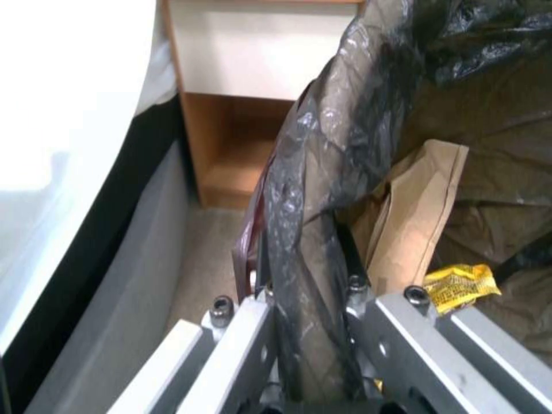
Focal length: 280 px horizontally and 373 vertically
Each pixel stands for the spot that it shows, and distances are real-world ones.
point-to-point distance pixel (x=214, y=118)–pixel (x=212, y=135): 36 millimeters
distance camera to pixel (x=219, y=192): 795 millimeters
pixel (x=212, y=135) z-depth: 801 millimeters
pixel (x=155, y=48)/pixel (x=73, y=209) closer to camera: pixel (x=73, y=209)
camera depth of pixel (x=62, y=393): 363 millimeters
pixel (x=211, y=158) depth from viewpoint: 814 millimeters
